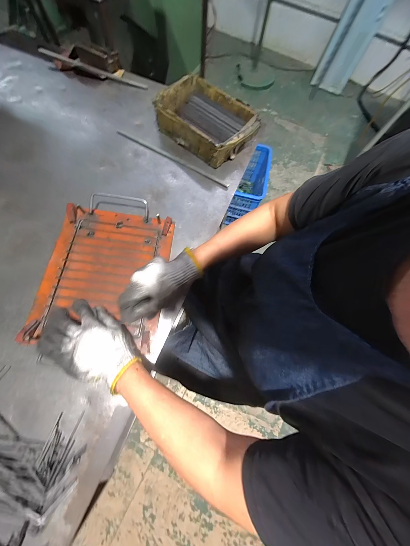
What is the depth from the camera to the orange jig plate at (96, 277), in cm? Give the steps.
Opposite edges: (16, 340), (171, 218)
Actual span parallel to the image plane ≈ 42.0 cm
Apparent span = sqrt((171 - 16)^2 + (340 - 218)^2) = 197 px
Focal length ≈ 200 px
Distance from the camera = focal length * actual span / apparent span = 200 * 42.0 / 197 = 42.6 cm
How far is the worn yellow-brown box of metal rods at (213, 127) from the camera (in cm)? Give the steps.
Opposite edges: (161, 91), (243, 148)
Actual span parallel to the image plane ≈ 28.0 cm
Apparent span = sqrt((243 - 161)^2 + (148 - 91)^2) = 100 px
Distance from the camera = focal length * actual span / apparent span = 200 * 28.0 / 100 = 56.0 cm
